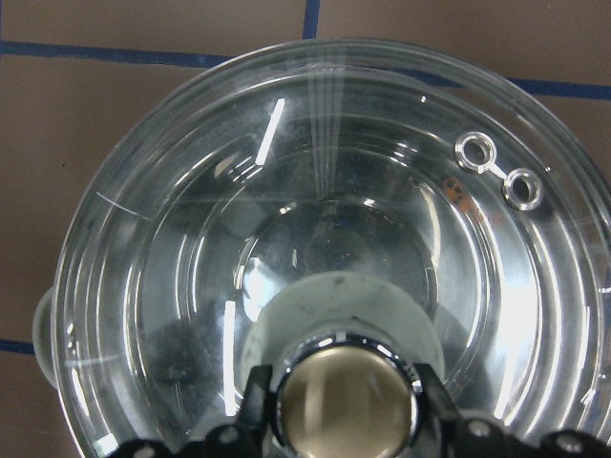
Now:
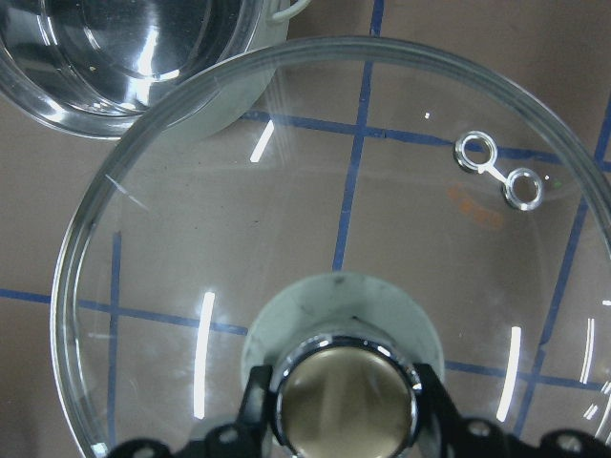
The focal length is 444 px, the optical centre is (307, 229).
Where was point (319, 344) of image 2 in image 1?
moved
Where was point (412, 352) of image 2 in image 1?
moved
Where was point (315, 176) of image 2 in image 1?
out of view
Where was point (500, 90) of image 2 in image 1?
moved
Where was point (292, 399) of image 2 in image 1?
moved
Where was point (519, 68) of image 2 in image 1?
out of view
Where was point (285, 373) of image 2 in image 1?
moved
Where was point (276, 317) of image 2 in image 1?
moved
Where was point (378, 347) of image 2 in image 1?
moved
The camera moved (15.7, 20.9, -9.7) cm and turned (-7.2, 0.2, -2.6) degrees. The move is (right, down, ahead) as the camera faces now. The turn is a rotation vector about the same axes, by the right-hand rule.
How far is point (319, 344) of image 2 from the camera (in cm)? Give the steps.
In image 1: it moved, so can't triangulate
Depth: about 13.1 cm
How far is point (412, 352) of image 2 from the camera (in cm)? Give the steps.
In image 1: it moved, so can't triangulate
Depth: about 14.8 cm
